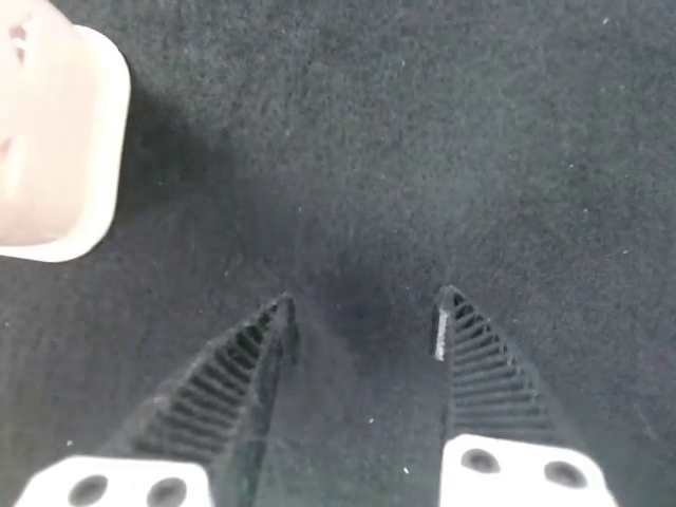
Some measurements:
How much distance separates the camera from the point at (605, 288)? 16.1 cm
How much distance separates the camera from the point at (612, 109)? 16.1 cm
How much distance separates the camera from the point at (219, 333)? 15.9 cm
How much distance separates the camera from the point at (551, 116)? 16.1 cm
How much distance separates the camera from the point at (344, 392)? 16.1 cm
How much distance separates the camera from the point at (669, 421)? 16.1 cm
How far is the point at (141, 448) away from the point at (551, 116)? 15.4 cm
